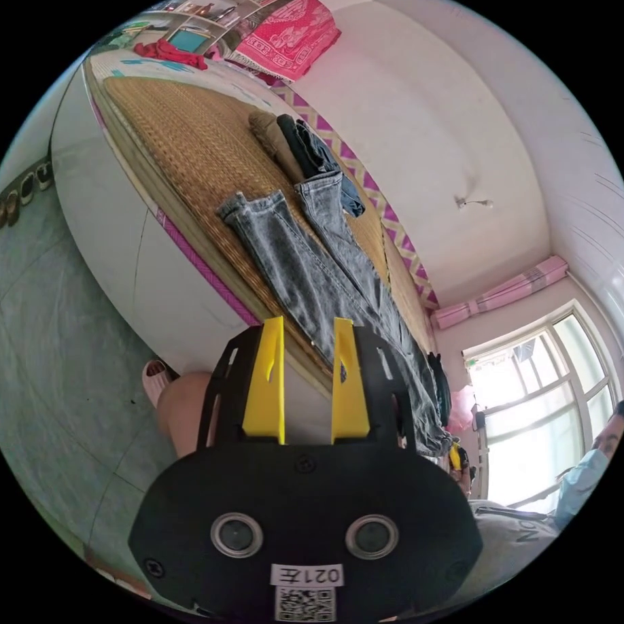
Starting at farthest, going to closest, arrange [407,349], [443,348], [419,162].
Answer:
[443,348]
[419,162]
[407,349]

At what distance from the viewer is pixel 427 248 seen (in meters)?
2.793

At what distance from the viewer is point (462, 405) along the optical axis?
1715 millimetres

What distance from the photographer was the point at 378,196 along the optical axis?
8.008 ft

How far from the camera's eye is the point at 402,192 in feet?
7.649

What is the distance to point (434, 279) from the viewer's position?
121.76 inches

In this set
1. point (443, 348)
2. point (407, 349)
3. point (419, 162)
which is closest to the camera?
point (407, 349)

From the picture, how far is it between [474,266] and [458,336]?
1285 millimetres

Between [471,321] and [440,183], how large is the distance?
92.46 inches

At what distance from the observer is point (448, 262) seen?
2.798 meters

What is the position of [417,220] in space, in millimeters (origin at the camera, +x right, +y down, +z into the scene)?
(1646, -1431, 2547)

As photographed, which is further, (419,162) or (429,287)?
(429,287)

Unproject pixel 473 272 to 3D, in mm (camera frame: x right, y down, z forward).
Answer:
(2909, -724, 2706)

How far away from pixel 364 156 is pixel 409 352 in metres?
2.685

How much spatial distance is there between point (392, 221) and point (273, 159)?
271.5cm

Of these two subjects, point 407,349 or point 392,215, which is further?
point 392,215

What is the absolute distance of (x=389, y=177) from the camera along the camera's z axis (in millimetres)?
2236

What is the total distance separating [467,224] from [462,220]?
0.115 m

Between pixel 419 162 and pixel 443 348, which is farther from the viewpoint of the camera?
pixel 443 348

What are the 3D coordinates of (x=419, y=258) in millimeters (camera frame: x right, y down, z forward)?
(1851, -924, 2939)

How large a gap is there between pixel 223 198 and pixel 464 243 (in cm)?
360.5

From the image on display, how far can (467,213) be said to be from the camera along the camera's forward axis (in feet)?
7.133

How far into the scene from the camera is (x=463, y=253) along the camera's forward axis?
2.595 metres
